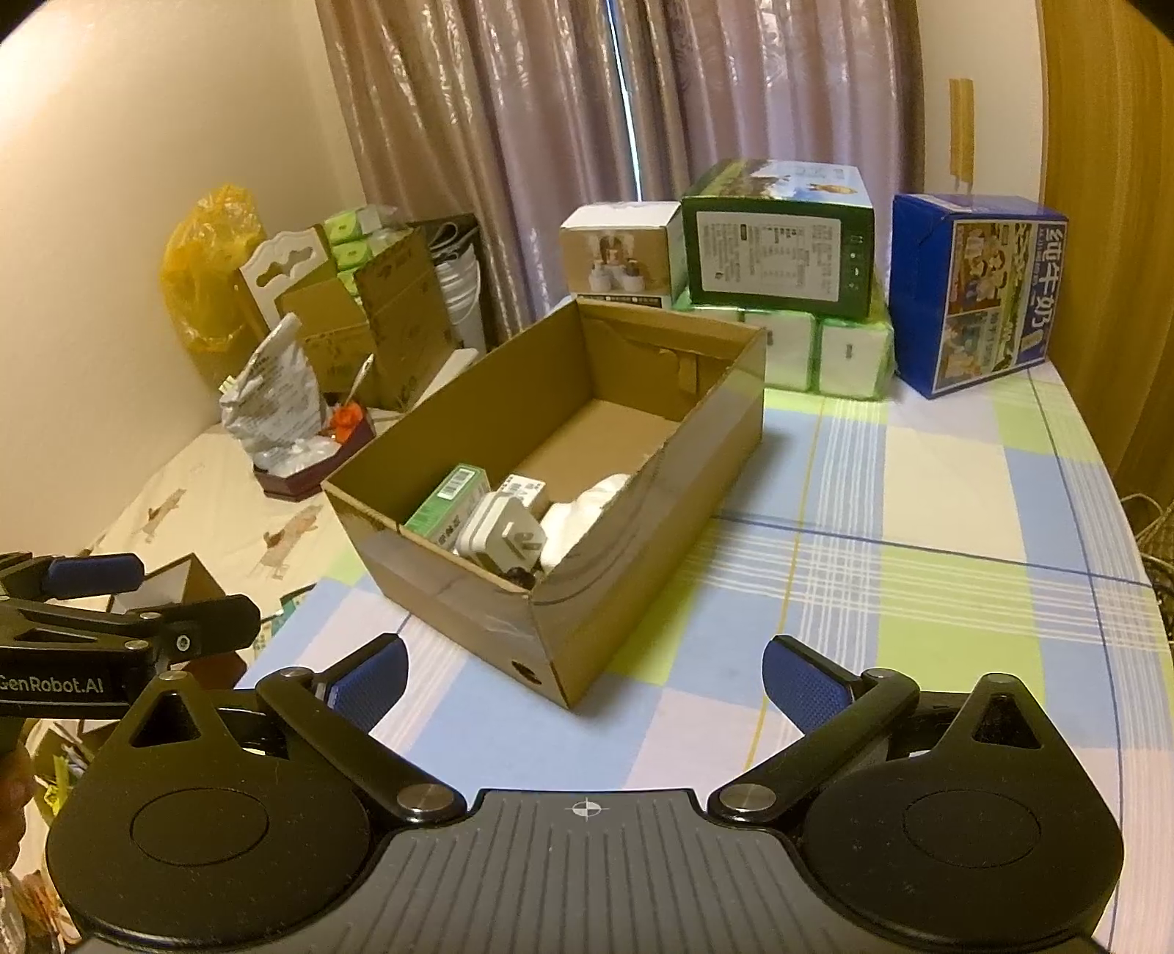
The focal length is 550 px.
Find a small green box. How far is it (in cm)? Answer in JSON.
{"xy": [448, 503], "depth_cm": 44.9}
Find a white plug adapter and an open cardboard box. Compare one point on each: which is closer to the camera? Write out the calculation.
White plug adapter: at (507, 544), depth ≈ 41.8 cm
Open cardboard box: at (624, 580), depth ≈ 36.0 cm
Compare the depths: 36.0 < 41.8
Closer to the camera: open cardboard box
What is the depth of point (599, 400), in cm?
63.3
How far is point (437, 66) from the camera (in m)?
1.26
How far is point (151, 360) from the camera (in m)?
1.21
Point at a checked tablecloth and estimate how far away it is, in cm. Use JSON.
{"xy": [918, 573], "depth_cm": 39.0}
